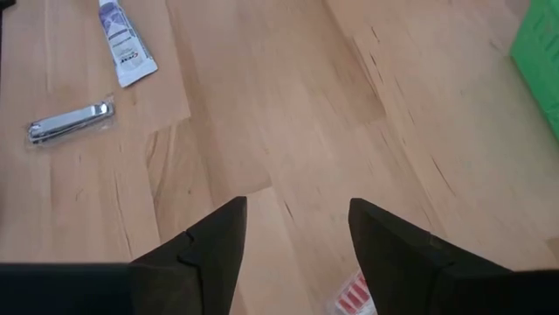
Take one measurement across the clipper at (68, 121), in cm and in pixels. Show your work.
Actual size ~ 7.6 cm
Edges: (28, 135), (112, 107)
Apparent size = sqrt((112 - 28)**2 + (135 - 107)**2) = 89 px
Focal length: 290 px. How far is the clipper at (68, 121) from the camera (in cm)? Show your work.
Distance from the camera = focal length * actual size / apparent size = 290 * 7.6 / 89 = 24.8 cm
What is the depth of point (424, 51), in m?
0.207
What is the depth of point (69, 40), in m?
0.290
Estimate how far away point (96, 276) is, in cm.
3.4
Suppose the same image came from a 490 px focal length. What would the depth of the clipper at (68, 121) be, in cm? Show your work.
Distance from the camera = focal length * actual size / apparent size = 490 * 7.6 / 89 = 41.8 cm
